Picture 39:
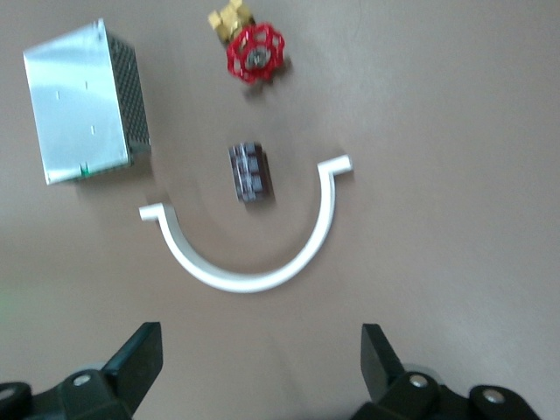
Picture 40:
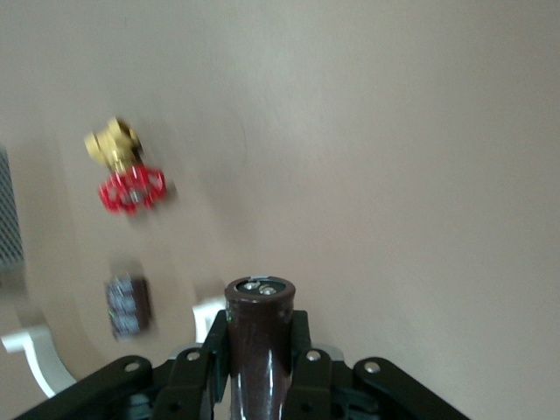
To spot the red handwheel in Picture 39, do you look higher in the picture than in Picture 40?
yes
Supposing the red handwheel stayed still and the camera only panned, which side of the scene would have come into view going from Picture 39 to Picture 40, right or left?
right
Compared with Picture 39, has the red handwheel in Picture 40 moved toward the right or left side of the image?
left
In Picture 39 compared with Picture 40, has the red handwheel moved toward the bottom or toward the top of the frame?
toward the top
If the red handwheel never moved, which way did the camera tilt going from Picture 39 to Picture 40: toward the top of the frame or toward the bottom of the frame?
toward the top of the frame
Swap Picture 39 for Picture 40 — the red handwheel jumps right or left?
left
